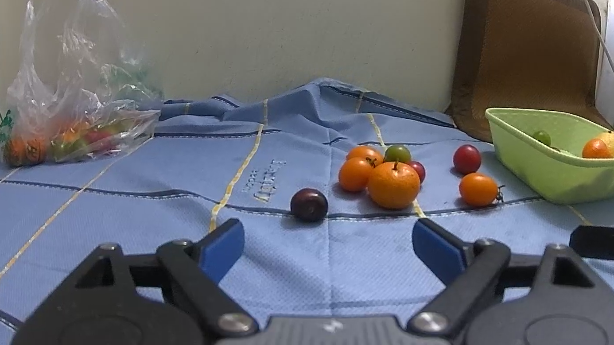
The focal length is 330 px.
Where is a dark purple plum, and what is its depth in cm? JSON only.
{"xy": [309, 204], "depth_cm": 23.2}
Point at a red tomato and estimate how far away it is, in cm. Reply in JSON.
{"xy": [466, 158], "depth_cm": 31.0}
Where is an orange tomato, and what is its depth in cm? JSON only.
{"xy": [479, 189], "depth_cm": 25.1}
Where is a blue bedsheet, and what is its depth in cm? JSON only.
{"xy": [103, 219], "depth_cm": 21.2}
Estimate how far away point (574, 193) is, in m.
0.24
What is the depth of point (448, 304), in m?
0.06
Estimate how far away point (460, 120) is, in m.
0.50
